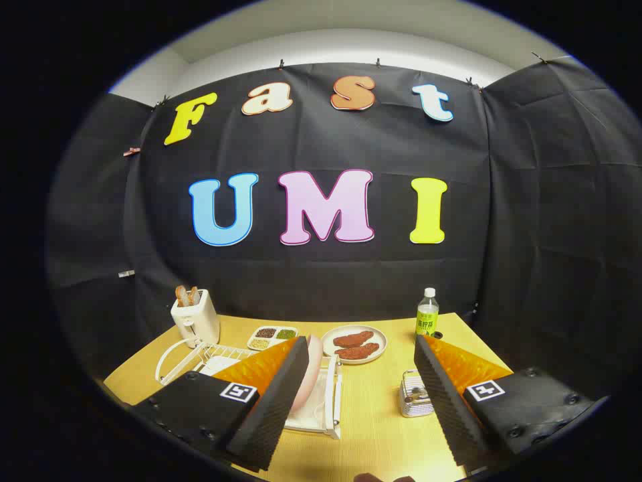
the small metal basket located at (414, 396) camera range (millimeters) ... 259
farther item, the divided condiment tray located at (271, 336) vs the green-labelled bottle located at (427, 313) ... divided condiment tray
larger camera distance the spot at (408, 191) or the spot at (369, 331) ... spot at (408, 191)
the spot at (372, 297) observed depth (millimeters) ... 777
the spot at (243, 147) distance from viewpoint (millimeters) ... 718
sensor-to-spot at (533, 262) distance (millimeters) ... 519
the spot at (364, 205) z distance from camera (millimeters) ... 737
